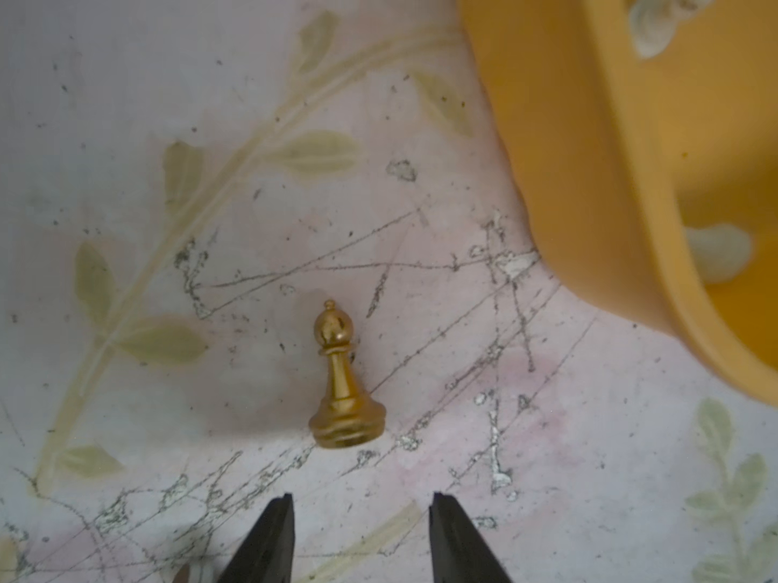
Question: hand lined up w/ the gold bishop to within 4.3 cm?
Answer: Yes.

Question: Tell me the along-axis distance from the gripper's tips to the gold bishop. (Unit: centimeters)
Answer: 3.1 cm.

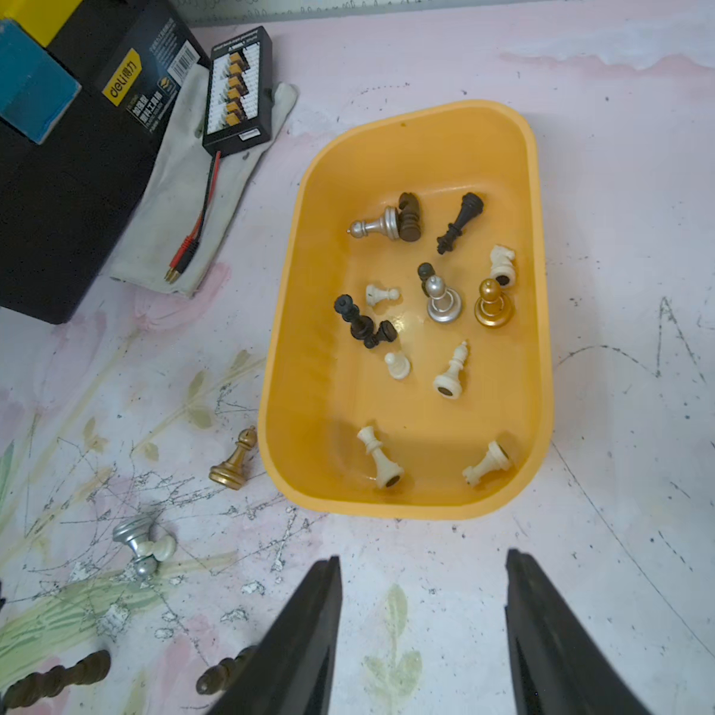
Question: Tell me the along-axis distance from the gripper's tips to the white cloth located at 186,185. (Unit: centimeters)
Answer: 36.7 cm.

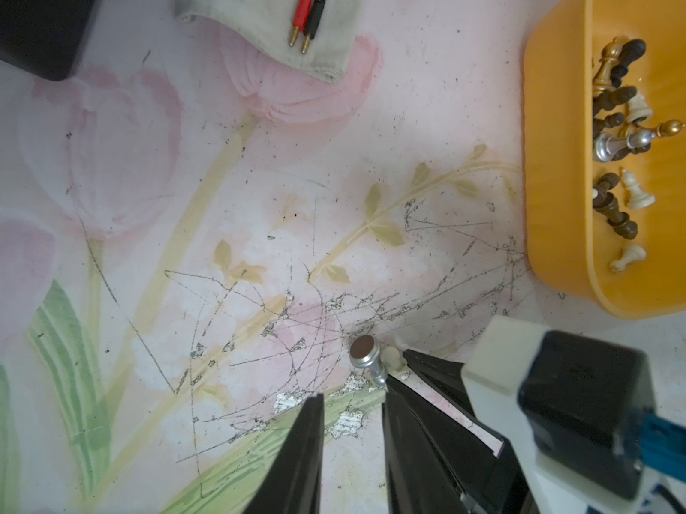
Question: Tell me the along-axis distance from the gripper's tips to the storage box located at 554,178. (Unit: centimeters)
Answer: 15.5 cm.

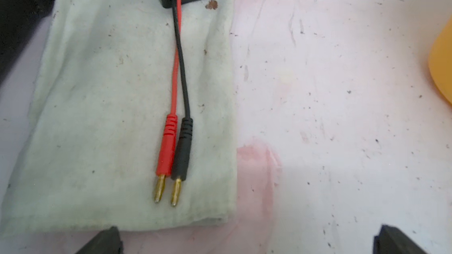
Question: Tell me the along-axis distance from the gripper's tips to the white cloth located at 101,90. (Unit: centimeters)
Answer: 7.0 cm.

